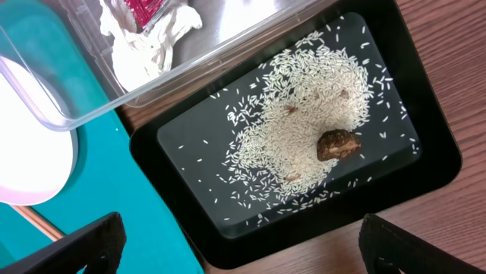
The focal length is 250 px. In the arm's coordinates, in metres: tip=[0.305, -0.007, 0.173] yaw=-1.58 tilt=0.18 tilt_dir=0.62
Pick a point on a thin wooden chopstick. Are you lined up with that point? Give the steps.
Thin wooden chopstick: pixel (26, 211)
Going straight down, the gripper lands at: (259, 122)
Offset right in the image ≈ -0.319 m
Offset up in the image ≈ -0.136 m
Image right, in the arm's axes = (cos(yaw), sin(yaw)) = (cos(-1.58), sin(-1.58)) = (-0.009, -1.000)
Image up, in the arm's axes = (-sin(yaw), cos(yaw)) = (1.000, -0.009)
Move = offset right * image right + offset up * image up = -0.319 * (-0.009, -1.000) + (-0.136) * (1.000, -0.009) = (-0.133, 0.320) m
Goal = tip + move = (0.305, -0.007) + (-0.133, 0.320) = (0.172, 0.313) m
Length of the move = sqrt((-0.133)^2 + 0.320^2) = 0.347 m
Lined up (within 0.02 m)? 0.347 >= 0.02, so no
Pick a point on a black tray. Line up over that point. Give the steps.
Black tray: pixel (233, 243)
Going straight down, the gripper lands at: (259, 122)
Offset right in the image ≈ -0.030 m
Offset up in the image ≈ -0.156 m
Image right, in the arm's axes = (cos(yaw), sin(yaw)) = (cos(-1.58), sin(-1.58)) = (-0.009, -1.000)
Image up, in the arm's axes = (-sin(yaw), cos(yaw)) = (1.000, -0.009)
Move = offset right * image right + offset up * image up = -0.030 * (-0.009, -1.000) + (-0.156) * (1.000, -0.009) = (-0.156, 0.031) m
Goal = tip + move = (0.305, -0.007) + (-0.156, 0.031) = (0.149, 0.024) m
Length of the move = sqrt((-0.156)^2 + 0.031^2) = 0.159 m
Lined up already (within 0.02 m)? 0.159 >= 0.02, so no
